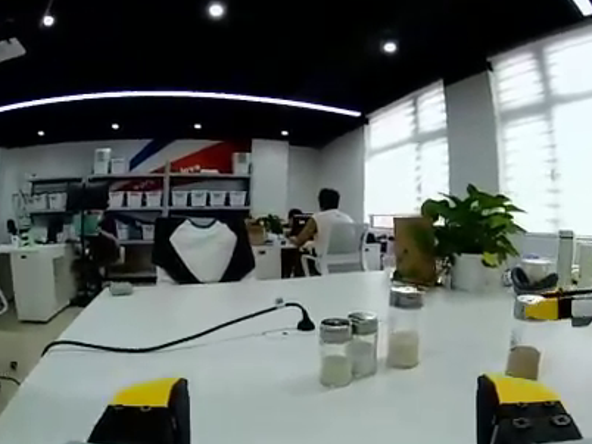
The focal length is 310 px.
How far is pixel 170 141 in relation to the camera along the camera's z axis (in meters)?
5.086

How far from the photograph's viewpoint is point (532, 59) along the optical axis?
1835 millimetres

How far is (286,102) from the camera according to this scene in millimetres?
3750

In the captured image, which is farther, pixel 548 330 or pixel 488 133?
pixel 488 133

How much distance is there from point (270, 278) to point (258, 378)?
2.641 m

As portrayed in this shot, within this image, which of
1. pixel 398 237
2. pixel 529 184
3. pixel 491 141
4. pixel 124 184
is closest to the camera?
pixel 398 237

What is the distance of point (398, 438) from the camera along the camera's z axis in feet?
0.799

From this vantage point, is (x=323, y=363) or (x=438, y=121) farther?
(x=438, y=121)

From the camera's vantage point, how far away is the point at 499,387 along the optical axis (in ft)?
0.268

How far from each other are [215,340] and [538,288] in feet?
2.870

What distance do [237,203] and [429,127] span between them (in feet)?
10.594

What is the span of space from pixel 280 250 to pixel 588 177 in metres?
2.873

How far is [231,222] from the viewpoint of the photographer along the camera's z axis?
143.9cm

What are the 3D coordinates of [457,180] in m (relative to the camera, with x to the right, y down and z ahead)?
(1.606, -0.449, 2.792)

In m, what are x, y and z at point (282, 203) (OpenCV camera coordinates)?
(-0.249, -0.326, 5.467)

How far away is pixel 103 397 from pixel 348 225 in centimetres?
258.3

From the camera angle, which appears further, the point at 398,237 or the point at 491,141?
the point at 491,141

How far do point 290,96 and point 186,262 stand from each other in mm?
3674

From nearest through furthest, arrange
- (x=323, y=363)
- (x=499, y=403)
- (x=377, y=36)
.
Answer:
(x=499, y=403) → (x=323, y=363) → (x=377, y=36)

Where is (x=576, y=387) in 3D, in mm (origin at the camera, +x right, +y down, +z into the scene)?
(372, 221, 238)

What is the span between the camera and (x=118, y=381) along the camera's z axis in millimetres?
348

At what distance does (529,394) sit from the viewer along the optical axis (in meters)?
0.072

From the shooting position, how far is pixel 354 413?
0.302 meters
